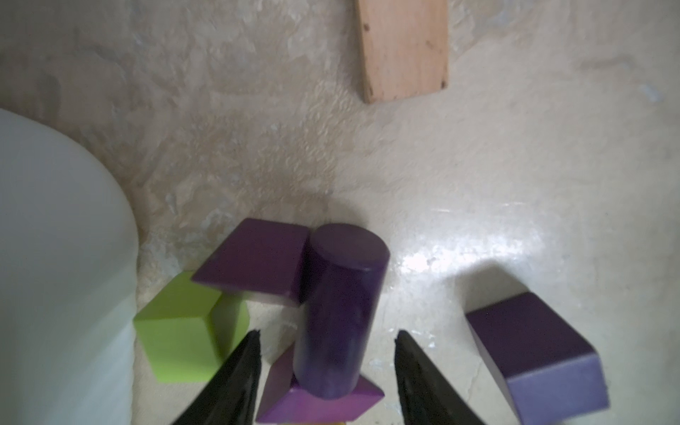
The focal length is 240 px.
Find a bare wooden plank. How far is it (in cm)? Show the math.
Location: (402, 47)
Endpoints: (362, 51), (448, 47)
Apparent size = sqrt((448 - 362)**2 + (51 - 47)**2) = 86 px
Actual size ~ 2.5 cm
Distance = focal length * actual size / apparent size = 240 * 2.5 / 86 = 7.0 cm
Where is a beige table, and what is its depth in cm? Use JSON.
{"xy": [478, 165], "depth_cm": 9.2}
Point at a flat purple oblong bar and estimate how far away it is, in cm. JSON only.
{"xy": [254, 258], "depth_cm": 7.7}
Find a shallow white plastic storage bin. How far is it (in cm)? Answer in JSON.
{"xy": [55, 258], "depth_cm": 6.8}
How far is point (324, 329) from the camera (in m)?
0.085
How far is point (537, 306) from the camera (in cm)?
9.9
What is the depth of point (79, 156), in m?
0.087
